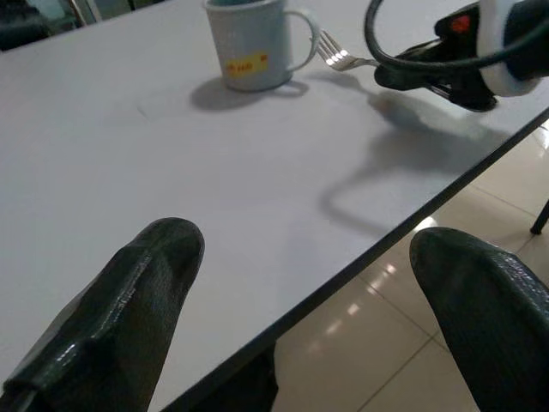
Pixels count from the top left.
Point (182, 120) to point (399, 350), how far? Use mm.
About 757 millimetres.
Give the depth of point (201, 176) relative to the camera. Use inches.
About 9.8 inches.
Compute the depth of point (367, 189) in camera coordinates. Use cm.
About 22.1 centimetres.
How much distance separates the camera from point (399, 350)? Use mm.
About 823 millimetres.
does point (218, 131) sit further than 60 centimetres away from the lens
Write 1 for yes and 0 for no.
0
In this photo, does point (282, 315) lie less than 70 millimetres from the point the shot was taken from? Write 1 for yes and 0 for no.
0
